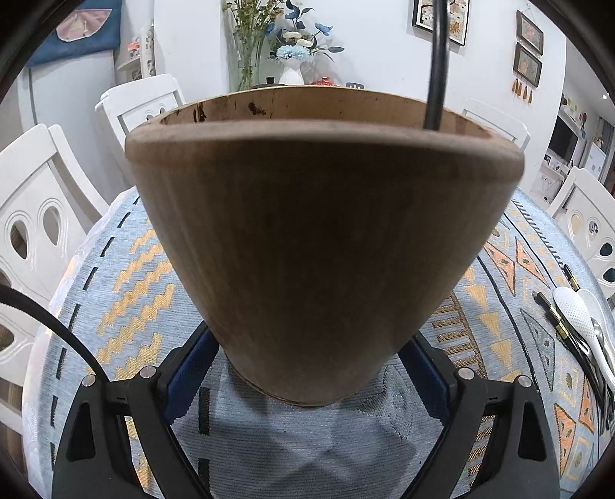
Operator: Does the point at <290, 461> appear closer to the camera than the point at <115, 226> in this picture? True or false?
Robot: true
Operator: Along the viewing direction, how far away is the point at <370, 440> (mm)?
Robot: Somewhere near 105 millimetres.
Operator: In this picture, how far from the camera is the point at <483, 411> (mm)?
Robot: Approximately 53 millimetres.
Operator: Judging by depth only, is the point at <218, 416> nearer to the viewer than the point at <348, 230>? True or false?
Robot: false
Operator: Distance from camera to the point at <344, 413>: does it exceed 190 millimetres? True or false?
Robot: false
